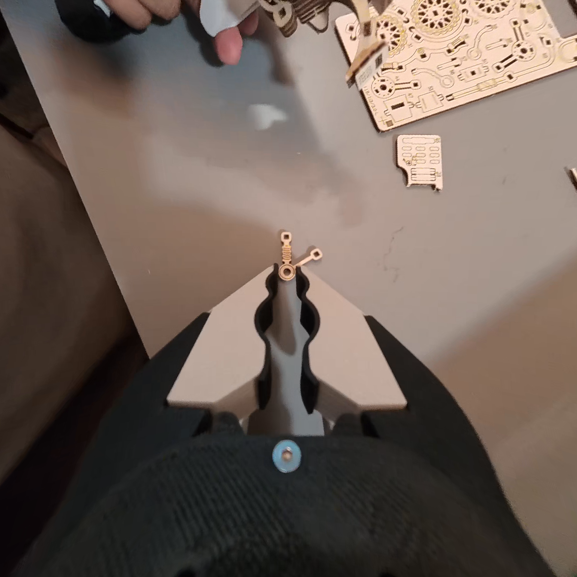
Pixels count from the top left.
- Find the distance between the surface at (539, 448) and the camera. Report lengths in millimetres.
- ~143 mm
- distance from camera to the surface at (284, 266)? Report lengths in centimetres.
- ~15.4 cm
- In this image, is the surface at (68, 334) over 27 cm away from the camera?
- no
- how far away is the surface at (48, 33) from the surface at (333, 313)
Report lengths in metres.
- ~0.286 m
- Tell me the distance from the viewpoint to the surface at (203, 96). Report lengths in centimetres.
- ~17.0 cm
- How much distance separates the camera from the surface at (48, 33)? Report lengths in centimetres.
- ~17.6 cm
